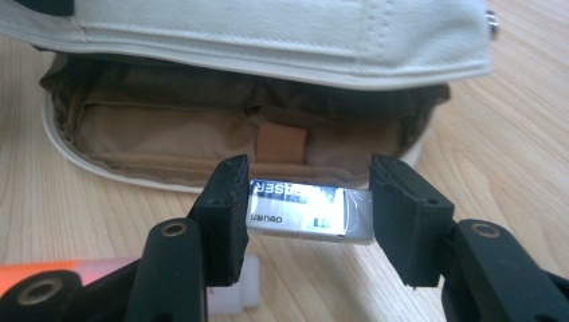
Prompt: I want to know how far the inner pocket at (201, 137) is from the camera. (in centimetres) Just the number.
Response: 17.2

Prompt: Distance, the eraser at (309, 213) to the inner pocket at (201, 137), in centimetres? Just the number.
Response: 11.0

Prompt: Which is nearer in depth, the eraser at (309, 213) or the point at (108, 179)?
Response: eraser at (309, 213)

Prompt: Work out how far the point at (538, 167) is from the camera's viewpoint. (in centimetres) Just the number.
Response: 14.9

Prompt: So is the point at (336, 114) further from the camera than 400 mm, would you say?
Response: no

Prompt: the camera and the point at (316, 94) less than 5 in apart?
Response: no

